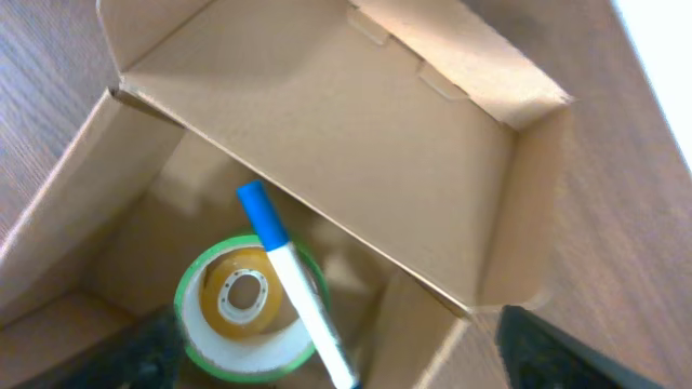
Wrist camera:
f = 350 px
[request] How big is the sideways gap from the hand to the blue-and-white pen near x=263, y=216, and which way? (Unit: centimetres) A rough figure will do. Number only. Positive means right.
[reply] -4
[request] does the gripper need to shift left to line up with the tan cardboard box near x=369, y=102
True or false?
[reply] false
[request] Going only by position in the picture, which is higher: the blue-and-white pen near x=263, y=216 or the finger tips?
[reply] the blue-and-white pen near x=263, y=216
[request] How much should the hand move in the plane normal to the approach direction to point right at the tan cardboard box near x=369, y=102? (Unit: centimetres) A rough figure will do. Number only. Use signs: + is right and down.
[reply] [1, -4]
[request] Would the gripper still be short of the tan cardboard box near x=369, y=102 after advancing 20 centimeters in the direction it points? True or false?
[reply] false
